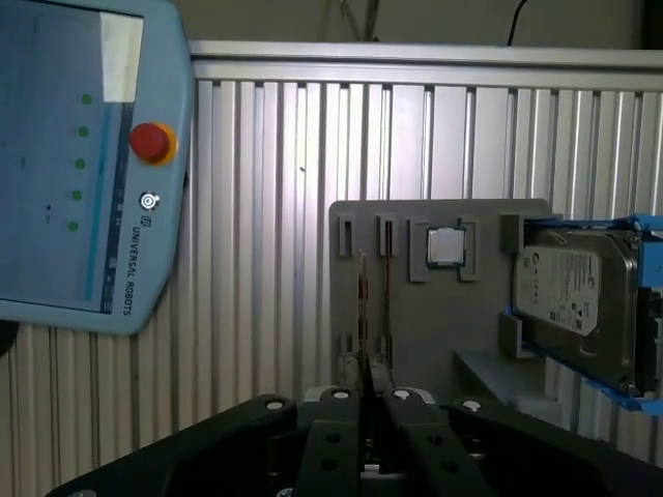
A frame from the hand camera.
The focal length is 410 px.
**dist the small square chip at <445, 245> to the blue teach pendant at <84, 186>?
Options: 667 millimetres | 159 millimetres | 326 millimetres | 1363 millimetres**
326 millimetres

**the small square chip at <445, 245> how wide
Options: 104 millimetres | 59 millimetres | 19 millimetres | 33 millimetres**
33 millimetres

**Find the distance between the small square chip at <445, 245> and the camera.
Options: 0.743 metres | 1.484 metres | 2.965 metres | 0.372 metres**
0.372 metres

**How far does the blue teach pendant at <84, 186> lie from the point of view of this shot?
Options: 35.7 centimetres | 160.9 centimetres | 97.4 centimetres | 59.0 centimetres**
35.7 centimetres

